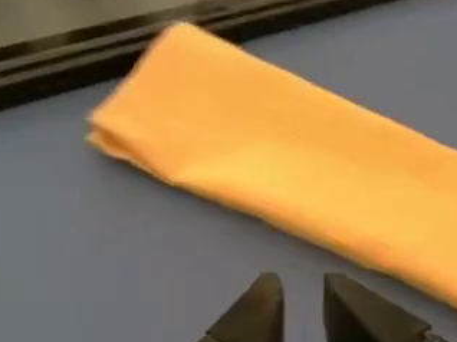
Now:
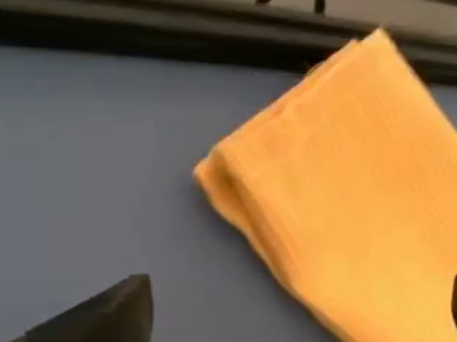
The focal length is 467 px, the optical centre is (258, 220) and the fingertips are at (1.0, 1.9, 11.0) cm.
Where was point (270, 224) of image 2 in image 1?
[145, 151]
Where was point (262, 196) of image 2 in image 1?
[131, 137]
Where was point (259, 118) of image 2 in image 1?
[111, 96]
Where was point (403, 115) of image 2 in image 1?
[219, 65]
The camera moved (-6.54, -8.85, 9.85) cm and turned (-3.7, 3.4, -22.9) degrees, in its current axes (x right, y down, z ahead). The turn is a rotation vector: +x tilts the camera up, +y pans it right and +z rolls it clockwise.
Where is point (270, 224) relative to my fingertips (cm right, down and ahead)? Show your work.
Same point in image 1: (145, 151)
Lens distortion: small
With the camera's turn undone = (145, 151) rotated by (3.7, -3.4, 22.9) degrees = (157, 74)
Parallax in y = 74 − 224 = -150 px
Pixels from centre = 74 − 220 = -146 px
Depth = (focal length × move down − pixels from centre × move ahead) / parallax = (467 × (-8.85) − (-146) × 9.85) / (-150) = (-4132.95 − (-1438.1)) / (-150) = -2694.85 / (-150) = 18.0 cm
Right of the camera = (x − centre x) × depth / focal length = (270 − 258) × 18.0 / 467 = 0.5 cm
Down from the camera = (y − centre y) × depth / focal length = (224 − 220) × 18.0 / 467 = 0.2 cm
From the fingertips = (right, down, depth) − fingertips = (0.5, 0.2, 18.0) − (1.0, 1.9, 11.0) = (-0.5, -1.7, 7.0) cm
Between the fingers? no
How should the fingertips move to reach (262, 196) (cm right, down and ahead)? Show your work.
Same point in image 1: (131, 137)
Lens distortion: small
With the camera's turn undone = (131, 137) rotated by (3.7, -3.4, 22.9) degrees = (149, 55)
Parallax in y = 55 − 196 = -141 px
Pixels from centre = 55 − 220 = -165 px
Depth = (focal length × move down − pixels from centre × move ahead) / parallax = (467 × (-8.85) − (-165) × 9.85) / (-141) = (-4132.95 − (-1625.25)) / (-141) = -2507.7 / (-141) = 17.8 cm
Right of the camera = (x − centre x) × depth / focal length = (262 − 258) × 17.8 / 467 = 0.2 cm
Down from the camera = (y − centre y) × depth / focal length = (196 − 220) × 17.8 / 467 = -0.9 cm
From the fingertips = (right, down, depth) − fingertips = (0.2, -0.9, 17.8) − (1.0, 1.9, 11.0) = (-0.8, -2.8, 6.8) cm
Between the fingers? no
